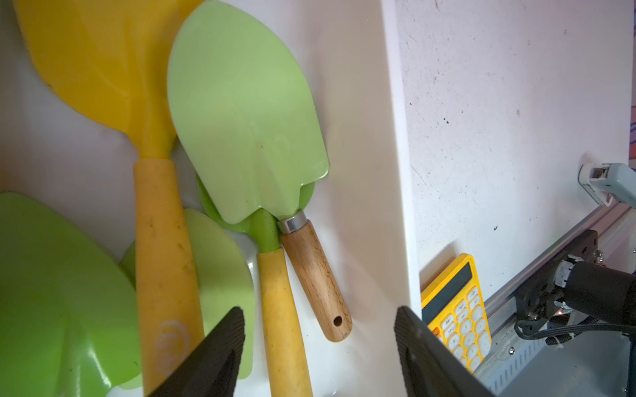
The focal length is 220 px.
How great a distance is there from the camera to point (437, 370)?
64mm

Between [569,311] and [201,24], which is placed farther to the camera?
[569,311]

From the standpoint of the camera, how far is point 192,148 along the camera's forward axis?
106mm

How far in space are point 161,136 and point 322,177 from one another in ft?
0.29

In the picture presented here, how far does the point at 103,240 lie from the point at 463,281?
0.879ft

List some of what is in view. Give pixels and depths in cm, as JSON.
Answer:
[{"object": "yellow handle", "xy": [165, 241], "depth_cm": 9.6}, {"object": "wood-handled green shovel", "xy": [247, 113], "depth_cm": 11.5}]

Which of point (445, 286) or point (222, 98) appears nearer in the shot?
point (222, 98)

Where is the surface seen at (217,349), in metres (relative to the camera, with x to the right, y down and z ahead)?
(-0.033, 0.047, 0.072)

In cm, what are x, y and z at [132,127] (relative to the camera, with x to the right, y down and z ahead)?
(-8.7, -3.0, 10.3)

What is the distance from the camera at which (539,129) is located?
258 millimetres

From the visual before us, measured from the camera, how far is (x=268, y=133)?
0.396ft

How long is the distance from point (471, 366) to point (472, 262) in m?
0.12

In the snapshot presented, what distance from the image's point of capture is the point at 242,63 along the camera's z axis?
0.11 meters

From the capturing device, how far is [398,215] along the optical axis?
4.06 inches

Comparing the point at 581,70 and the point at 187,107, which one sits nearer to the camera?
the point at 187,107

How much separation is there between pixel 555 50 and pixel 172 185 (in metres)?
0.40

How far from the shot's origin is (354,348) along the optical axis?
16.2 cm

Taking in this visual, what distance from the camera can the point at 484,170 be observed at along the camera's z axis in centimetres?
22.6
